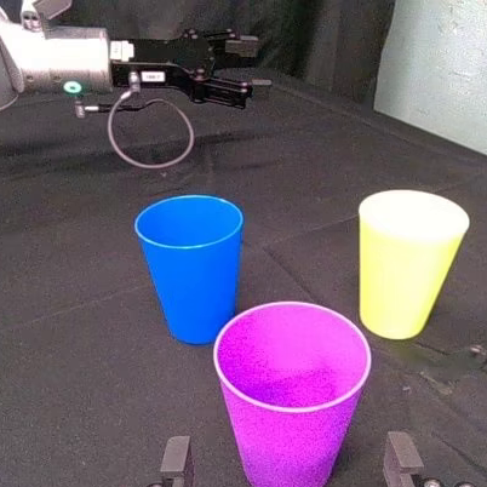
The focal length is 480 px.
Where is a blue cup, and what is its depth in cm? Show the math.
Location: (188, 233)
Edges: (188, 195), (188, 343)
Size in the image = 343 − 195 = 148 px
Actual size ≈ 9.5 cm
Depth = focal length × actual size / size in the image = 480 × 9.5 / 148 = 30.8 cm
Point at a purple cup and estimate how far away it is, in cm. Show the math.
Location: (291, 360)
Edges: (247, 476), (312, 305)
Size in the image = √((312 − 247)² + (476 − 305)²) = 183 px
Actual size ≈ 8.7 cm
Depth = focal length × actual size / size in the image = 480 × 8.7 / 183 = 22.8 cm
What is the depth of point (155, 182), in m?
0.51
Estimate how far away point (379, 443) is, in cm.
25.3
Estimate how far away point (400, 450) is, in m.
0.16
